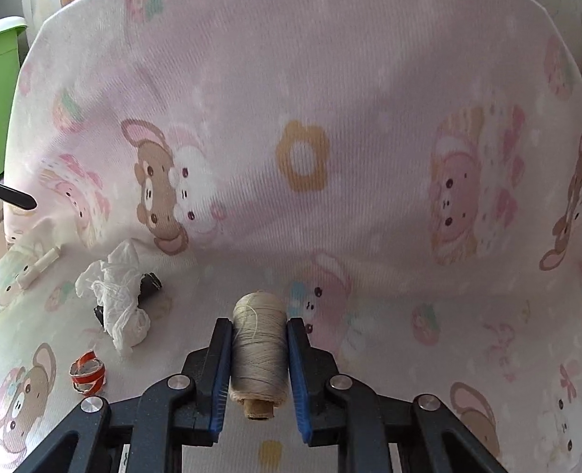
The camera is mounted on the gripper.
The spot at pixel (x=176, y=394) is how far from the camera? Round it.
about 7 centimetres
Compute the depth of the spot at pixel (x=493, y=217) in camera coordinates. Round it.
about 13 centimetres
From where this photo was taken, how far away is the spot at pixel (x=260, y=1)? Round it.
about 9 centimetres
how about the spot at pixel (x=501, y=317), is it farther than 6.7 centimetres from the camera
yes
How far would I have to move to get from the spot at pixel (x=176, y=394) to the spot at pixel (x=15, y=238) in a straight line? Round it.
about 31 centimetres
Which one is farther, camera-wise: the spot at pixel (x=15, y=238) or the spot at pixel (x=307, y=387)?
the spot at pixel (x=15, y=238)
Checking: how far is the spot at pixel (x=90, y=250) from the spot at pixel (x=493, y=217)? Round it.
about 29 centimetres
Depth of the spot at pixel (x=90, y=250) from the viewer? Round it.
about 20 centimetres
